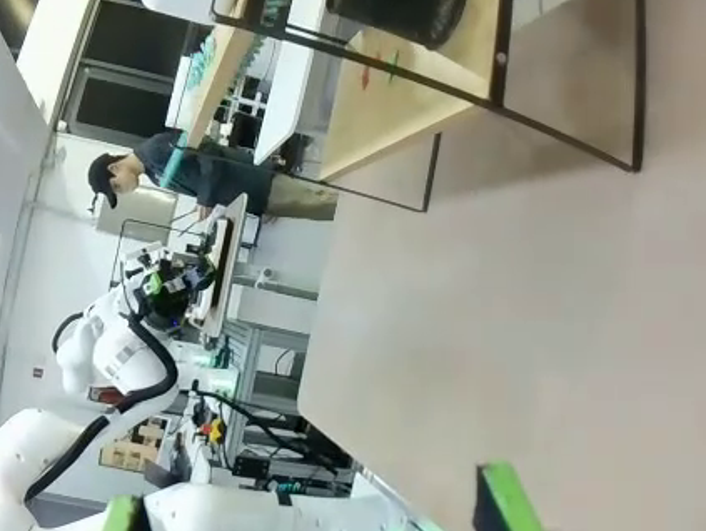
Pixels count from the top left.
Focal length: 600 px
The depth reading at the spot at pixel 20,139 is 4.36 m.
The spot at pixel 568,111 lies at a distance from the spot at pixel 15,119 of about 4.70 m.
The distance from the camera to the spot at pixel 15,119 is 4.16 m.
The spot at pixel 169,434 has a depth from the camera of 3.05 m.
